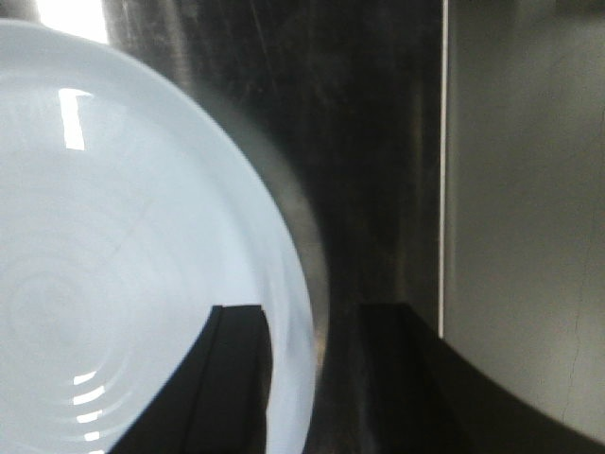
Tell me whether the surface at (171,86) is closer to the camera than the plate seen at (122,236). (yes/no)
yes
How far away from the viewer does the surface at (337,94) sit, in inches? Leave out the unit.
5.4
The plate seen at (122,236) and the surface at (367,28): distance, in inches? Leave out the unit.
3.9
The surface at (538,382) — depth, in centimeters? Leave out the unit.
87.5
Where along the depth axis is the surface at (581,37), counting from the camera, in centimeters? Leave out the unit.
80.1
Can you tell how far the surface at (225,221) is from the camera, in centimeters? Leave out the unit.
14.4
